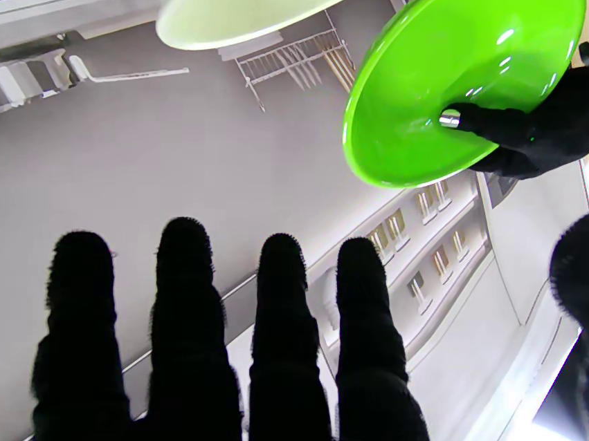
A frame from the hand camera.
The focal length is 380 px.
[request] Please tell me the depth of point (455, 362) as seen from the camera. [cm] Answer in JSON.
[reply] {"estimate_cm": 78.5}
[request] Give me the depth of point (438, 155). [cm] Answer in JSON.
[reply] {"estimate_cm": 33.9}
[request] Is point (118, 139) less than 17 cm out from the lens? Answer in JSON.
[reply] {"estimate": false}
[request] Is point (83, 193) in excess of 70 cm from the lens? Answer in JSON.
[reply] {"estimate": false}
